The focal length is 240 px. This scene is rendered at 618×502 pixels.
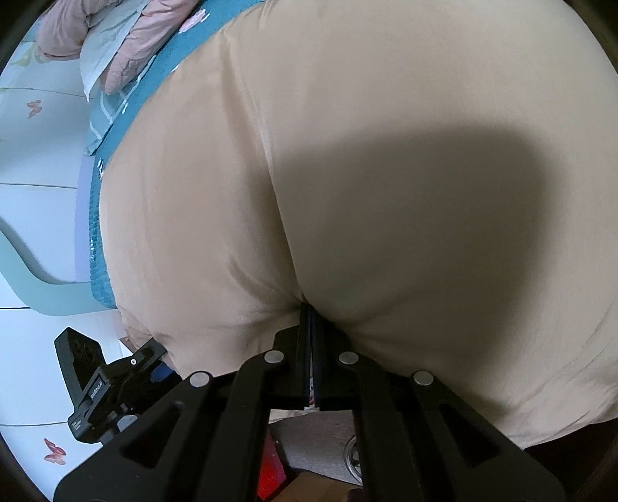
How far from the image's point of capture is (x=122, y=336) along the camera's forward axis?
0.549m

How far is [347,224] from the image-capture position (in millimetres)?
91

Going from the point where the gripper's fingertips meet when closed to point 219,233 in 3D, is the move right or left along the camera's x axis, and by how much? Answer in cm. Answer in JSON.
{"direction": "left", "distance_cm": 5.0}

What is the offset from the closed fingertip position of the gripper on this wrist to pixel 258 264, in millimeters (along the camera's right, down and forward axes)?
(-27, -30, -11)

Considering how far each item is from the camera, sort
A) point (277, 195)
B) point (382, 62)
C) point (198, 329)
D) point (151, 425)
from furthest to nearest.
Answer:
point (198, 329), point (277, 195), point (382, 62), point (151, 425)

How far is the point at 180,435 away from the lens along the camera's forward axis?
40 mm

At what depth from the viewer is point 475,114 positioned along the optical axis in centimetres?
5.5

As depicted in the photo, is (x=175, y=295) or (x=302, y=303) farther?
(x=175, y=295)

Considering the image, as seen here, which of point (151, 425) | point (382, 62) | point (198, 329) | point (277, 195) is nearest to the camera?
point (151, 425)

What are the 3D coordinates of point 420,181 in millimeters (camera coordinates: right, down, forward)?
(37, -24, 71)

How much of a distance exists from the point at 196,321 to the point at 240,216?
0.084 meters

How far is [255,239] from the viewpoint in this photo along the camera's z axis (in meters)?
0.117

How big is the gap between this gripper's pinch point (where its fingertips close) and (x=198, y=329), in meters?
0.083

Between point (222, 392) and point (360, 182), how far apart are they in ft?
0.284

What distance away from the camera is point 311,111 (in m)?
0.087

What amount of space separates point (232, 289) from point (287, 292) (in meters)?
0.033

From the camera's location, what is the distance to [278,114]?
0.316 ft

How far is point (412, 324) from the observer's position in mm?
83

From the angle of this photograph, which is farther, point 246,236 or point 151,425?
point 246,236

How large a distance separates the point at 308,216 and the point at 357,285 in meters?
0.036

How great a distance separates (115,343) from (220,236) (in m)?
0.788

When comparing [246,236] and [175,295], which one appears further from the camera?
[175,295]

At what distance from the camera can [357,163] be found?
82 millimetres

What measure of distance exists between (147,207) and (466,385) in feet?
0.740

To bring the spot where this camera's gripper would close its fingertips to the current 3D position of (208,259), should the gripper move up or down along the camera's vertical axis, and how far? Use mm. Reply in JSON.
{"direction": "up", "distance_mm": 32}

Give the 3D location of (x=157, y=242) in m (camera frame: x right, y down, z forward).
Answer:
(-0.113, -0.007, 0.153)

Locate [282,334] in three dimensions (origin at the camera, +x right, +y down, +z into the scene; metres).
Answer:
(-0.011, 0.034, 0.093)
